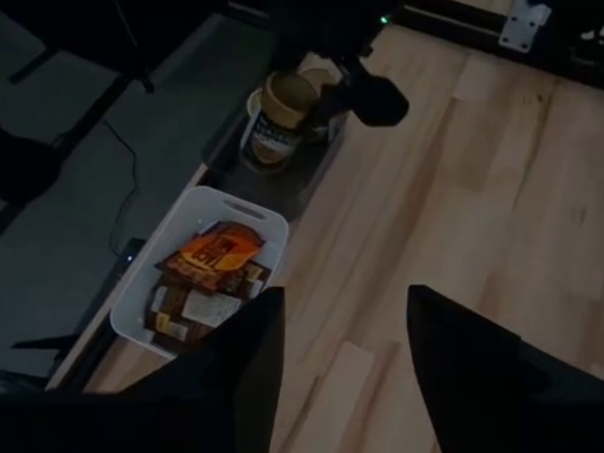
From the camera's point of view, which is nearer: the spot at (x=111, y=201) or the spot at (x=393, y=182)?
the spot at (x=393, y=182)
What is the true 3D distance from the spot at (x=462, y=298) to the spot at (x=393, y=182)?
Roughly 0.6 feet in a straight line.
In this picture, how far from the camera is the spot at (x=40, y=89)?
That's 6.1 feet.
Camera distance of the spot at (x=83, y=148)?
The spot at (x=83, y=148) sits about 5.6 feet away.
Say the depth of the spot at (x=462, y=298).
It's about 1.8 feet away.
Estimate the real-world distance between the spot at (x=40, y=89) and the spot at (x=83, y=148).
I'd say 1.3 feet.
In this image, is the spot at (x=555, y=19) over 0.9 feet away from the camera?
yes
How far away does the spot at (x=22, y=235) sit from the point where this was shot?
Estimated at 5.0 feet.
